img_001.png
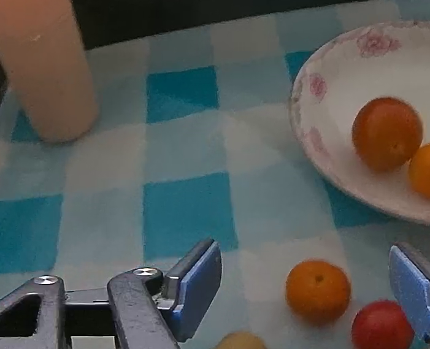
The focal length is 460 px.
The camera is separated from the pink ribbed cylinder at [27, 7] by 23.7 centimetres.
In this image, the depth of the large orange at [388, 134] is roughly 23.2 centimetres.
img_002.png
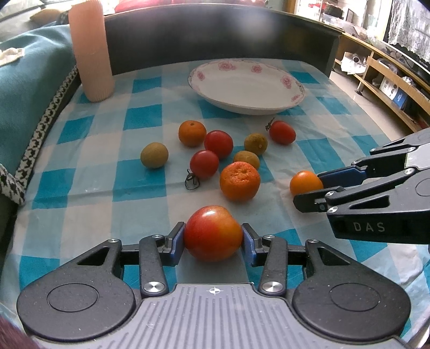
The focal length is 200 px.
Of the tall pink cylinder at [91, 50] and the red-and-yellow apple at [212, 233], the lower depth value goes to the red-and-yellow apple.
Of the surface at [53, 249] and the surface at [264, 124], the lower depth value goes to the surface at [53, 249].
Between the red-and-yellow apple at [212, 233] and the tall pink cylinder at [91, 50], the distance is 30.7 centimetres.
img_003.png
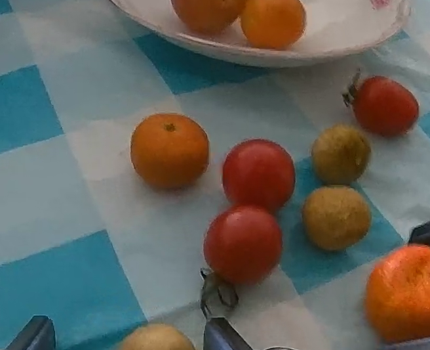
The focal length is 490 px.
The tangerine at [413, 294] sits 14.7 centimetres from the camera.
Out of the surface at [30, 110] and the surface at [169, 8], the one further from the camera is the surface at [169, 8].
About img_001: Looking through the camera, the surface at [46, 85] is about 27.8 centimetres away.
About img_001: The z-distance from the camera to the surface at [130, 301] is 9.3 centimetres.
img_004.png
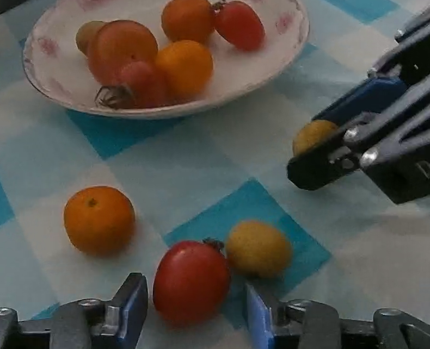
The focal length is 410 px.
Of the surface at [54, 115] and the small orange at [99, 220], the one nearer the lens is the small orange at [99, 220].
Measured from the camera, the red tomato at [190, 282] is 13.3 centimetres away.
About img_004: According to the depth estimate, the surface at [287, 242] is 15.9 centimetres from the camera.
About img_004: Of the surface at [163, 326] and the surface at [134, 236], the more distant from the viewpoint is the surface at [134, 236].
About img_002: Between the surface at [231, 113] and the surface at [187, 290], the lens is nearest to the surface at [187, 290].
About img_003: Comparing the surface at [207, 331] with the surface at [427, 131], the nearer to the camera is the surface at [207, 331].
